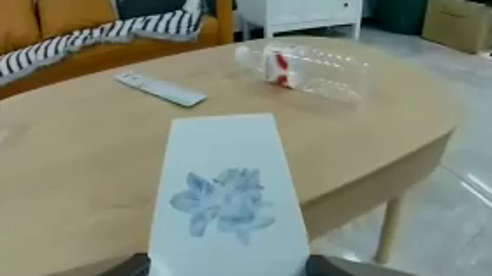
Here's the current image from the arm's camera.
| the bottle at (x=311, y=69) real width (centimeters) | 6.5 |
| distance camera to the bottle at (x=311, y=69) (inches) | 14.4 |
